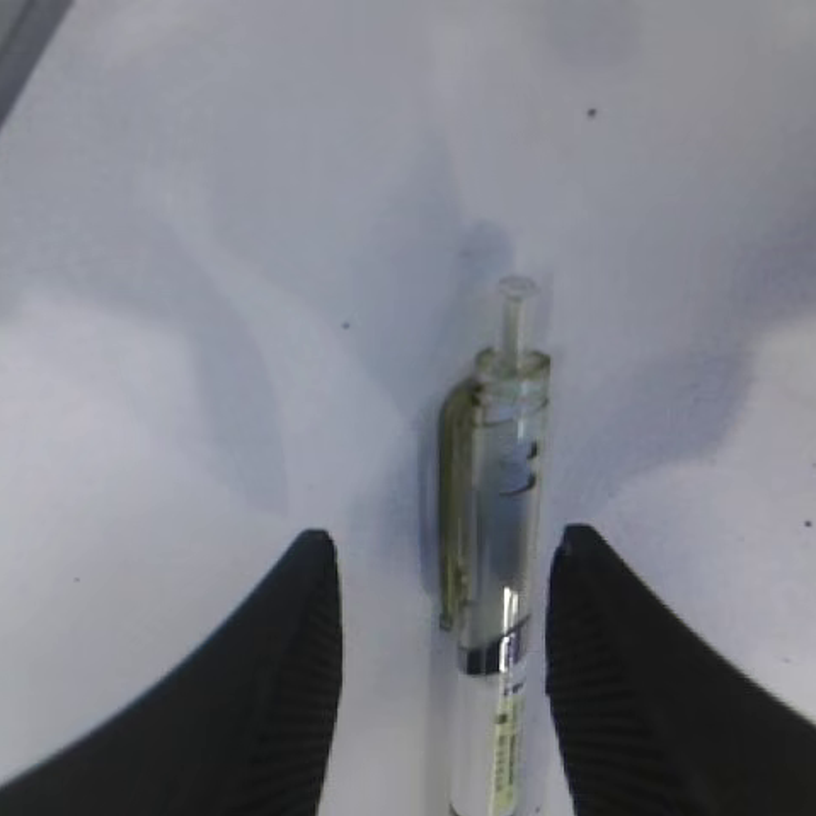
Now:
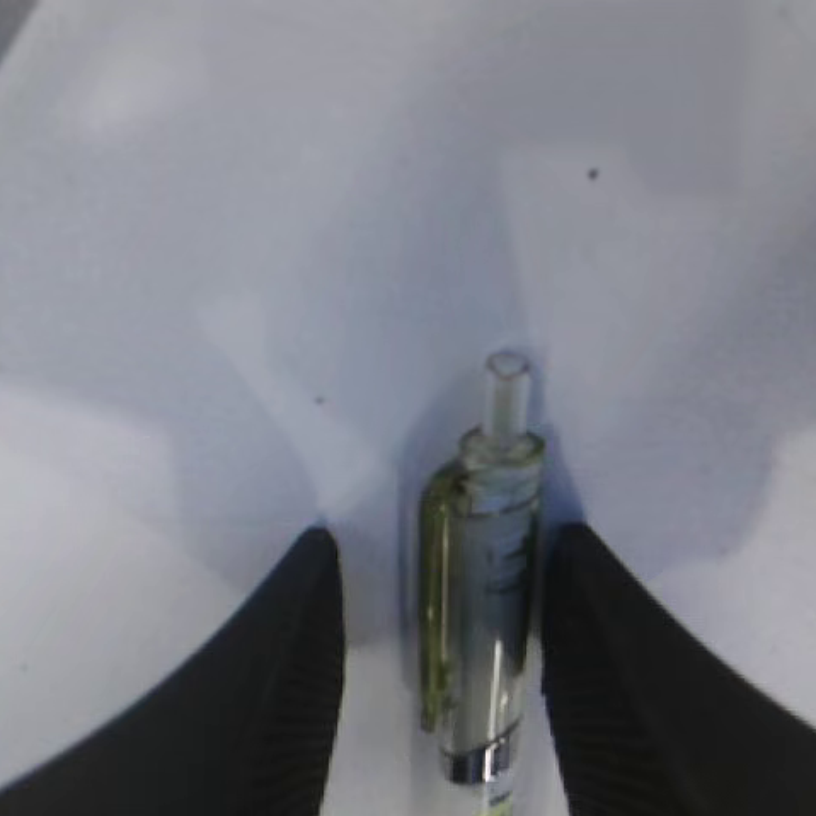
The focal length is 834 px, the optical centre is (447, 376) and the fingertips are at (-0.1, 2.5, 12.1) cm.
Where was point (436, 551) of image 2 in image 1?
[453, 460]
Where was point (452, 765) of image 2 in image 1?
[468, 658]
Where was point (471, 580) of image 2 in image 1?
[485, 484]
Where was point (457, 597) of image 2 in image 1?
[473, 501]
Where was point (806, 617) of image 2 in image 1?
[786, 523]
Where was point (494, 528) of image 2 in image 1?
[506, 436]
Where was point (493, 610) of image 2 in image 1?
[505, 512]
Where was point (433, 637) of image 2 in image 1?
[451, 545]
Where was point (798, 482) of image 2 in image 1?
[776, 393]
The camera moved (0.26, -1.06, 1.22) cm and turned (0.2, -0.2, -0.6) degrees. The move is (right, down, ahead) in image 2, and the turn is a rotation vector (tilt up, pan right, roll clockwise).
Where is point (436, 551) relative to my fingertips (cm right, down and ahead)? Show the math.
In image 1: (453, 460)
Lens distortion: small
Without the rotation = (453, 460) rotated by (-0.2, 0.2, 0.6) degrees = (455, 463)
Disparity in y = 463 - 551 = -88 px
Pixels from centre = 463 - 376 = 87 px
Depth = (focal length * move down - pixels from centre * move ahead) / disparity = (834 * (-1.06) - 87 * 1.22) / (-88) = (-884.04 - 106.14) / (-88) = -990.18 / (-88) = 11.3 cm
Right of the camera = (x - centre x) * depth / focal length = (436 - 447) * 11.3 / 834 = -0.1 cm
Down from the camera = (y - centre y) * depth / focal length = (551 - 376) * 11.3 / 834 = 2.4 cm
Offset = (right, down, depth) - fingertips = (-0.1, 2.4, 11.3) - (-0.1, 2.5, 12.1) = (0.0, -0.1, -0.8) cm
Between the fingers? yes
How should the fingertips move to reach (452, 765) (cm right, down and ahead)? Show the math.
In image 1: (468, 658)
Lens distortion: small
Without the rotation = (468, 658) rotated by (-0.2, 0.2, 0.6) degrees = (468, 661)
Disparity in y = 661 - 765 = -104 px
Pixels from centre = 661 - 376 = 285 px
Depth = (focal length * move down - pixels from centre * move ahead) / disparity = (834 * (-1.06) - 285 * 1.22) / (-104) = (-884.04 - 347.7) / (-104) = -1231.74 / (-104) = 11.8 cm
Right of the camera = (x - centre x) * depth / focal length = (452 - 447) * 11.8 / 834 = 0.1 cm
Down from the camera = (y - centre y) * depth / focal length = (765 - 376) * 11.8 / 834 = 5.5 cm
Offset = (right, down, depth) - fingertips = (0.1, 5.5, 11.8) - (-0.1, 2.5, 12.1) = (0.2, 3.0, -0.3) cm
Between the fingers? no
